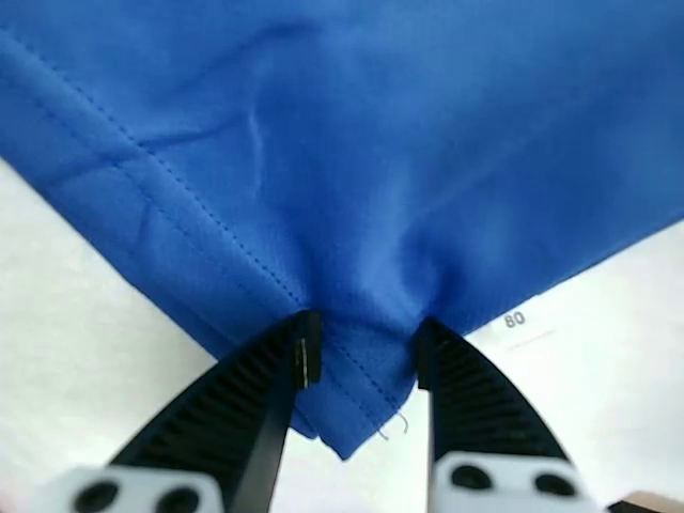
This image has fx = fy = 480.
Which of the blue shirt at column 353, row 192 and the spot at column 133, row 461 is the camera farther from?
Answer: the blue shirt at column 353, row 192
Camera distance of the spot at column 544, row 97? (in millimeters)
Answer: roughly 104 mm
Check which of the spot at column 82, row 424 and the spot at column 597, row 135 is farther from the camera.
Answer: the spot at column 82, row 424
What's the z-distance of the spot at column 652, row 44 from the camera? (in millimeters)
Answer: roughly 97 mm
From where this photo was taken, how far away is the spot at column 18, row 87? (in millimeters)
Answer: roughly 105 mm
